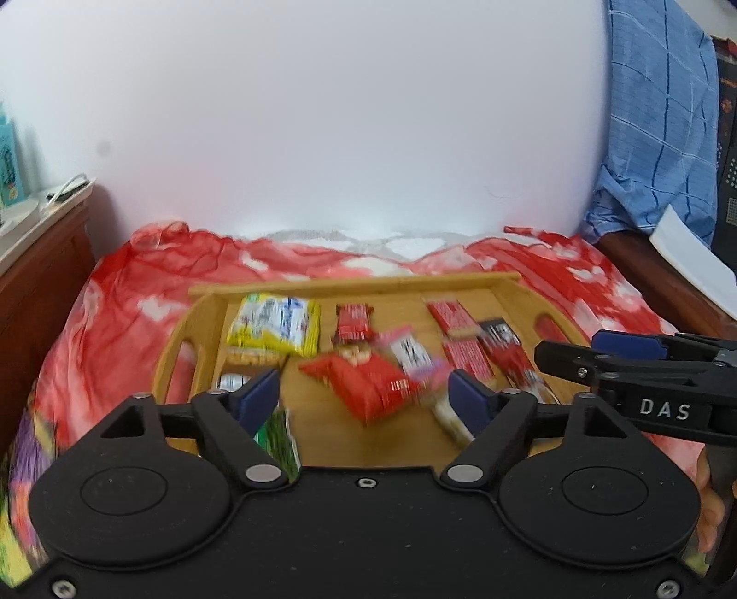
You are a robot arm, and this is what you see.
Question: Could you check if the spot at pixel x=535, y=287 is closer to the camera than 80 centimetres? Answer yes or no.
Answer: Yes.

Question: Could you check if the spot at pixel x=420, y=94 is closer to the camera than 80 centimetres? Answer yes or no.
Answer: Yes.

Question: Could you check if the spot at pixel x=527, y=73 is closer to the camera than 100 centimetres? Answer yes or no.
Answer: Yes.

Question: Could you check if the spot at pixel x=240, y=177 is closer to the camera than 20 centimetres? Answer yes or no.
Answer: No.

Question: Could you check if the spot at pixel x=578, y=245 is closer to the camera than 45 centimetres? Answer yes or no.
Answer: No.

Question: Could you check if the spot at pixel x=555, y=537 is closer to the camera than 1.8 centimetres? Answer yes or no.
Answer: No.

